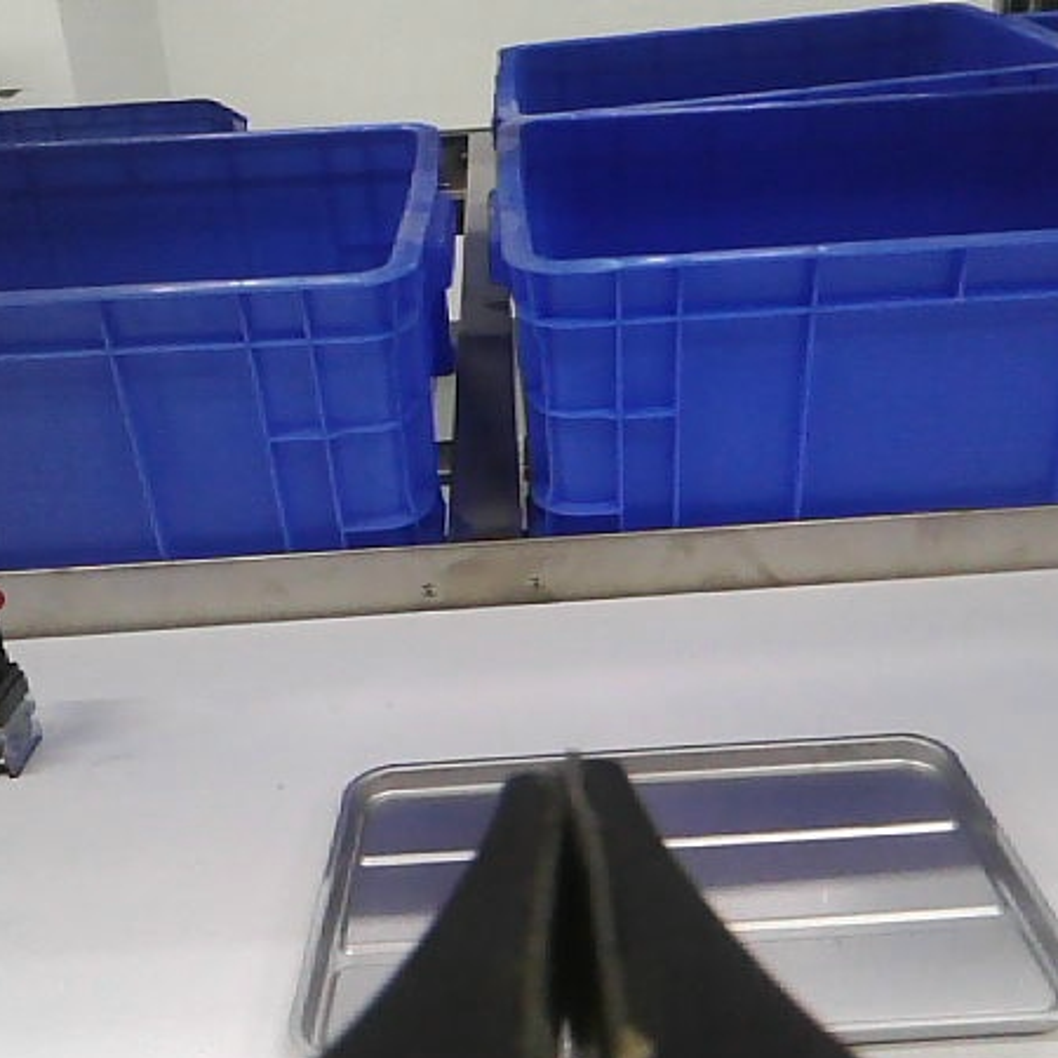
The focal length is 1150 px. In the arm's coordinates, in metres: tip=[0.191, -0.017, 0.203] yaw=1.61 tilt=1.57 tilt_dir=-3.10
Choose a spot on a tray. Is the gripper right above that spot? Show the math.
Tray: pixel (974, 880)
Where the gripper would land: below the picture
Gap right in the picture: about 0.131 m
Gap up in the picture: about 0.236 m
Picture right, in the arm's axes = (cos(yaw), sin(yaw)) = (cos(1.61), sin(1.61)) = (-0.039, 0.999)
Picture up, in the arm's axes = (-sin(yaw), cos(yaw)) = (-0.999, -0.039)
Move = gap right * picture right + gap up * picture up = 0.131 * (-0.039, 0.999) + 0.236 * (-0.999, -0.039) = (-0.241, 0.122) m
Goal = tip + move = (0.191, -0.017) + (-0.241, 0.122) = (-0.050, 0.105) m
Distance to move = sqrt((-0.241)^2 + 0.122^2) = 0.270 m
Lined up (within 0.02 m)? 0.270 >= 0.02, so no
